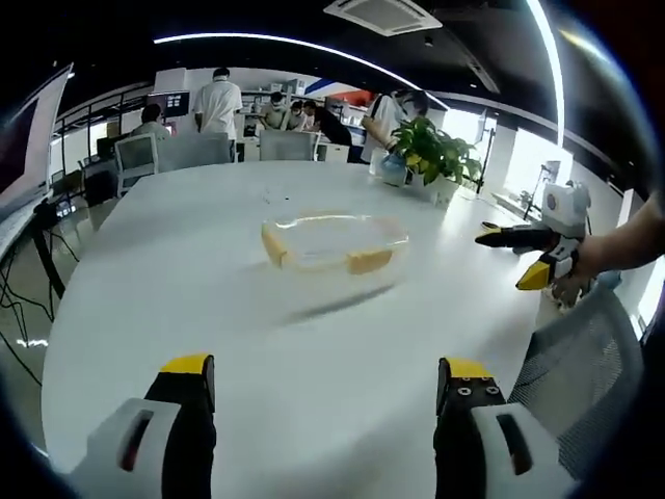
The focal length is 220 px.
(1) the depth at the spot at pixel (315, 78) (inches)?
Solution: 169 in
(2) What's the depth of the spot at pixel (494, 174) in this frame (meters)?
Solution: 3.78 m
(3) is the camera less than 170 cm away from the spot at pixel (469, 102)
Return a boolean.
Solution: false
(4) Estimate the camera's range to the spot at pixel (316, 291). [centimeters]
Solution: 28 cm
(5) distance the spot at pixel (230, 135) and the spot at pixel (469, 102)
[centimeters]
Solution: 555 cm
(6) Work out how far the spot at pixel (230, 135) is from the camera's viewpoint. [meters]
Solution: 2.16 m
